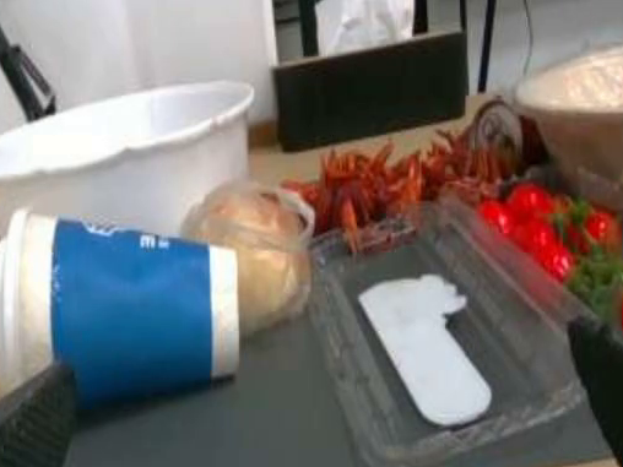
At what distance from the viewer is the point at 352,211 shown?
0.447 meters

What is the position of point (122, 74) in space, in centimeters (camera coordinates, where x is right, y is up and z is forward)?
(-24.8, 15.5, 78.1)

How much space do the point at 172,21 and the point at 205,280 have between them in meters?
0.513

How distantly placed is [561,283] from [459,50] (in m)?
0.430

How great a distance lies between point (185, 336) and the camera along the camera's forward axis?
0.987 ft

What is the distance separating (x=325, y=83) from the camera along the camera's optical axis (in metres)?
0.709

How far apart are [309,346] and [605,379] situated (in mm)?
239

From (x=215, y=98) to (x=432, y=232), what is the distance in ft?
0.773

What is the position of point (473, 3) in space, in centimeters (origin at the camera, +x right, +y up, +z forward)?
(71.1, 75.4, 277.3)

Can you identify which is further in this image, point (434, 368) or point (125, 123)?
point (125, 123)

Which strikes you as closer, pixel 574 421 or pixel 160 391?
pixel 574 421

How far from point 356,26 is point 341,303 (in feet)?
1.418

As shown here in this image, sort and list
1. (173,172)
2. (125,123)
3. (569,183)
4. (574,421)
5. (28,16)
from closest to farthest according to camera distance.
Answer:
(574,421) < (173,172) < (569,183) < (125,123) < (28,16)

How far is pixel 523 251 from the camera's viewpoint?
0.335 meters

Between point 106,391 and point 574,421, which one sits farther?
point 106,391

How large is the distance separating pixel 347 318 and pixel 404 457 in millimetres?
117

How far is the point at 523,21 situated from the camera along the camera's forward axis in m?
2.893

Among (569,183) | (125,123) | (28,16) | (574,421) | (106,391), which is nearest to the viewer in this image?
(574,421)

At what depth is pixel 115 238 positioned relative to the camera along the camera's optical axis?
0.303 meters

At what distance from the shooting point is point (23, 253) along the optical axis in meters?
0.283

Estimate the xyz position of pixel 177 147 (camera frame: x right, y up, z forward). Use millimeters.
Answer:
(-85, 40, 376)

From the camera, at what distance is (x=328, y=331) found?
347mm

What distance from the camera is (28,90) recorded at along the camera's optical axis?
0.653m
